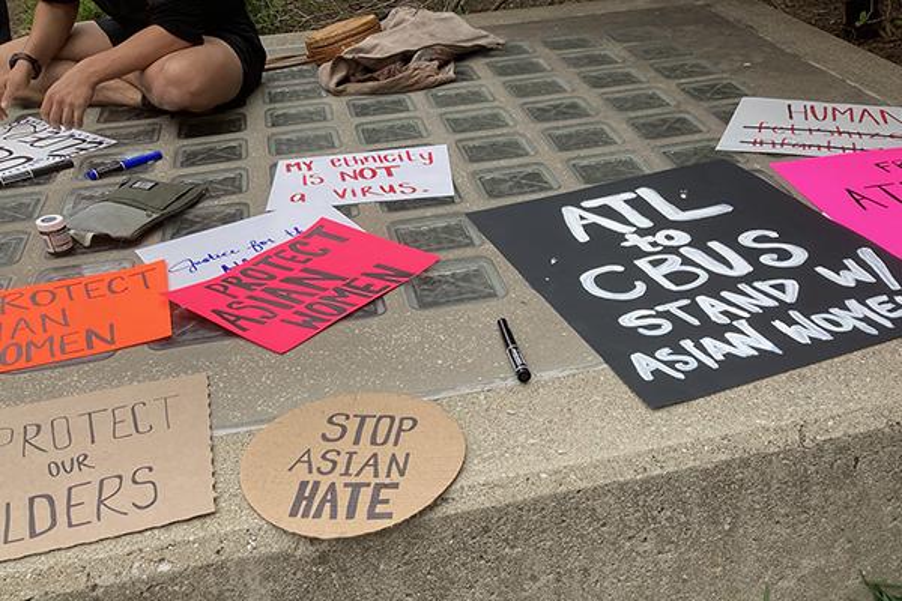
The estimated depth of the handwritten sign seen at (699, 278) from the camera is 184.9 cm.
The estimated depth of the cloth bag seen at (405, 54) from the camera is 278.6 cm.
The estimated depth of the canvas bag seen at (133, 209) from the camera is 207.7 cm.
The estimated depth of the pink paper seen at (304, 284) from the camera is 187.7 cm.
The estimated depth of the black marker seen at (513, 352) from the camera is 173.3 cm.
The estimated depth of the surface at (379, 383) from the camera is 170.1 cm.
